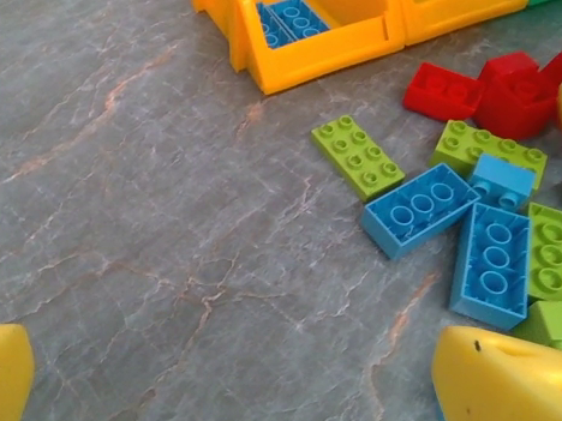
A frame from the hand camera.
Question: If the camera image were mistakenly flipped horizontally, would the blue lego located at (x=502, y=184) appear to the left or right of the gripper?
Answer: left

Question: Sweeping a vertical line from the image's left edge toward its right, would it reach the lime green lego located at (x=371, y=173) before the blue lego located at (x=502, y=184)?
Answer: yes

